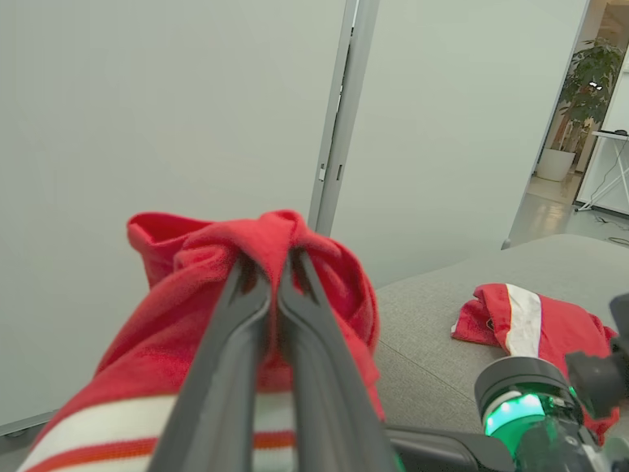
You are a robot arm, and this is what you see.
The point at <196, 75> sits deeper in the scene than the point at <44, 38>, by 149 mm.
Measured from the camera, the point at <9, 269> is 486 mm away.
Between the point at <23, 148> and the point at <340, 218>, the distance is 634 mm.
